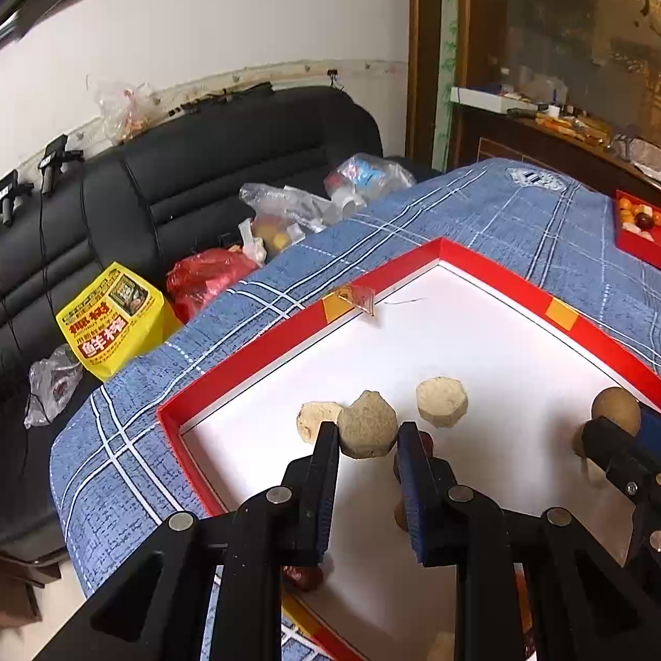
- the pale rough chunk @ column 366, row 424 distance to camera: 11.6 centimetres.
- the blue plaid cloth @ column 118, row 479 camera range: 13.9 centimetres.
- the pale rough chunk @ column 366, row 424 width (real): 2.2 centimetres.
